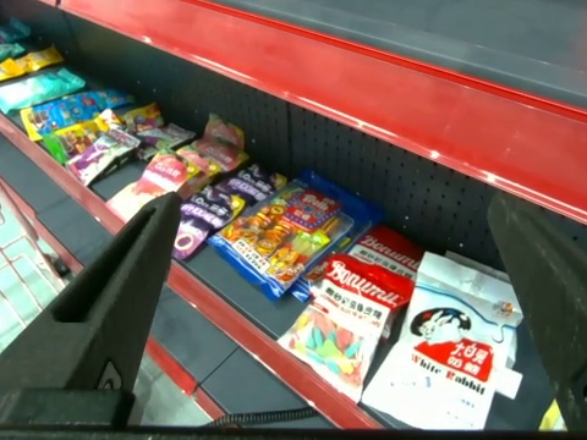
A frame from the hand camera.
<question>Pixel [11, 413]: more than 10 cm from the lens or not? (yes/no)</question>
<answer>No.</answer>
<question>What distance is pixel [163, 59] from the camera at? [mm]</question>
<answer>Around 908 mm.</answer>
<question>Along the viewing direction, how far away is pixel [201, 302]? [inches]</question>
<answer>Around 23.9 in.</answer>
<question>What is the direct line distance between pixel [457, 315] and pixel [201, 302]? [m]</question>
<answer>Around 0.359 m.</answer>
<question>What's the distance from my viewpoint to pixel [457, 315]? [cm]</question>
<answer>Around 49.7 cm.</answer>
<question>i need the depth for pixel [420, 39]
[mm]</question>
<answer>Around 202 mm.</answer>
